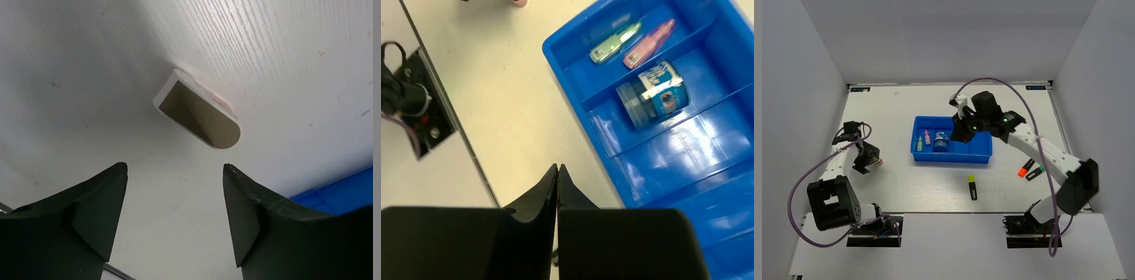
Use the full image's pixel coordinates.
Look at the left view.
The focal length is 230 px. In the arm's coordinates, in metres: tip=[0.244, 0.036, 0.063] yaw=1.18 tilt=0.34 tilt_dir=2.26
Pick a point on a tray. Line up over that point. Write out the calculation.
Tray: at (344, 189)
Where the gripper would land: (166, 126)
Offset right in the image ≈ 0.194 m
Offset up in the image ≈ -0.088 m
Image right, in the arm's axes = (cos(yaw), sin(yaw)) = (cos(1.18), sin(1.18)) = (0.381, 0.925)
Image up, in the arm's axes = (-sin(yaw), cos(yaw)) = (-0.925, 0.381)
Move = offset right * image right + offset up * image up = 0.194 * (0.381, 0.925) + (-0.088) * (-0.925, 0.381) = (0.155, 0.146) m
Target = tip + move = (0.244, 0.036) + (0.155, 0.146) = (0.399, 0.182) m
Length of the move = sqrt(0.155^2 + 0.146^2) = 0.213 m
Lined up before moving (within 0.02 m)? 0.213 >= 0.02, so no
